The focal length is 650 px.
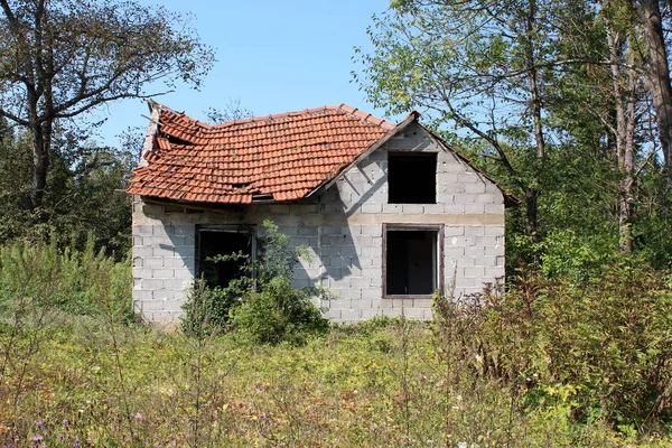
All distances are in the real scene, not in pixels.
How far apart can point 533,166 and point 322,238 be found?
26.0 feet

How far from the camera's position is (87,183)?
27.6 m

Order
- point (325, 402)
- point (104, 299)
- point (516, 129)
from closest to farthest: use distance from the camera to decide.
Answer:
point (104, 299) → point (325, 402) → point (516, 129)

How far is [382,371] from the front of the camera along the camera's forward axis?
8320 mm

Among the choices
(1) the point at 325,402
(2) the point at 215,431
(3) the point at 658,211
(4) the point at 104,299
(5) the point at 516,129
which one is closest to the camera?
(4) the point at 104,299

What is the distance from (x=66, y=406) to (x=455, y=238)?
9809 millimetres

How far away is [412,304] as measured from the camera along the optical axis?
1326cm

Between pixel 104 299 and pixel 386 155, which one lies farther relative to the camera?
pixel 386 155

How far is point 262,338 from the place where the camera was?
11.1m

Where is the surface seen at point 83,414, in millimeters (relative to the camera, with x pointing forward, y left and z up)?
(5070, 1956, -1479)

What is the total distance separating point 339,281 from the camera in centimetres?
1309

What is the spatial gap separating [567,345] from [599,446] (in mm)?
1025

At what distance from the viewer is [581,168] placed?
1742 centimetres

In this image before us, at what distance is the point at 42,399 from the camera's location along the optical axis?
5691mm

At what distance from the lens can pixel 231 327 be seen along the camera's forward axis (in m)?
12.4

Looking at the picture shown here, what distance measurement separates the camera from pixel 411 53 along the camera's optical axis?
1781 centimetres

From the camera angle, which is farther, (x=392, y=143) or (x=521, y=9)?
(x=521, y=9)

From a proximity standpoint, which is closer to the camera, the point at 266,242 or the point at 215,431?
the point at 215,431

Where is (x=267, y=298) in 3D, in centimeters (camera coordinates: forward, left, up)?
(1145, 121, -130)

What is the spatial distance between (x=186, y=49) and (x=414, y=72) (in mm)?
13651

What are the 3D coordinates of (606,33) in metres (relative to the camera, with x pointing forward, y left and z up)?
(16.56, -6.84, 4.83)

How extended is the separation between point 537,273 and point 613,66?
1240cm

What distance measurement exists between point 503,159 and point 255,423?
14561 mm
